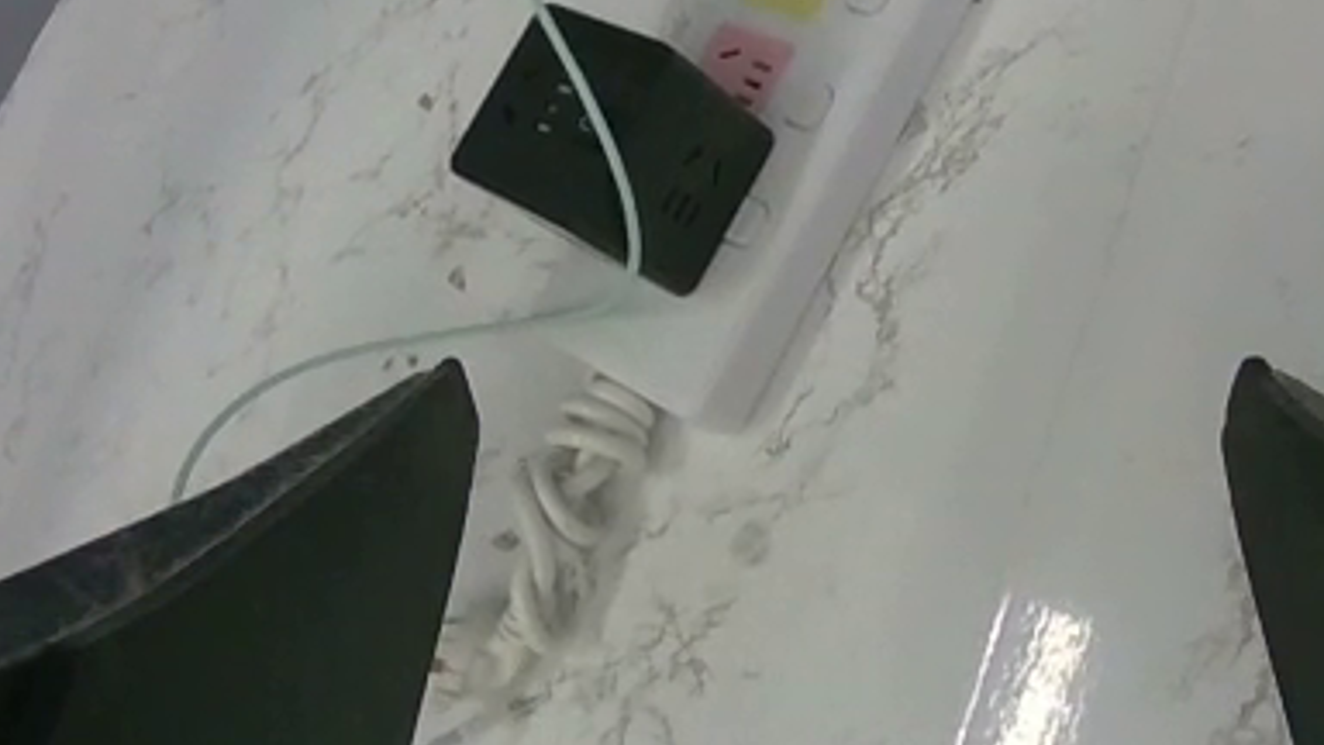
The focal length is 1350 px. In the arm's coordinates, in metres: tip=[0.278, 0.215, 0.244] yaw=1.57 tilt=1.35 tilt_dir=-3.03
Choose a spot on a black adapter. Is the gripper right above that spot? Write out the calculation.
Black adapter: pixel (687, 143)
Where the gripper would land: (1244, 667)
Gap right in the picture: about -0.127 m
Gap up in the picture: about 0.143 m
Picture right, in the arm's axes = (cos(yaw), sin(yaw)) = (cos(1.57), sin(1.57)) = (0.001, 1.000)
Picture up, in the arm's axes = (-sin(yaw), cos(yaw)) = (-1.000, 0.001)
Move = gap right * picture right + gap up * picture up = -0.127 * (0.001, 1.000) + 0.143 * (-1.000, 0.001) = (-0.143, -0.127) m
Target = tip + move = (0.278, 0.215) + (-0.143, -0.127) = (0.135, 0.088) m
Distance to move = sqrt((-0.143)^2 + (-0.127)^2) = 0.191 m
Lined up (within 0.02 m)? 0.191 >= 0.02, so no
